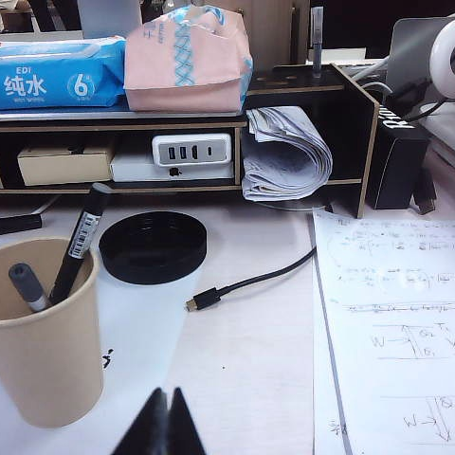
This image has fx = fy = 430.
Estimate how far from the lens the marker at <97, 199> is. Reply in plain English.

Around 22.2 centimeters.

By how much should the gripper move forward to bring its tips level with the cup at <42, 354>? Reply in plain English.

8.4 centimeters ahead.

Is the marker at <97, 199> sitting left or right of the fingertips? Reply in plain English.

left

How far are the tips of the gripper jaws from the black round lid? Reply in plain English.

Close to 31.5 centimeters.

How should I move, left or right, to get my gripper in line with the cup at <42, 354>? Reply in plain English.

I'd say left.

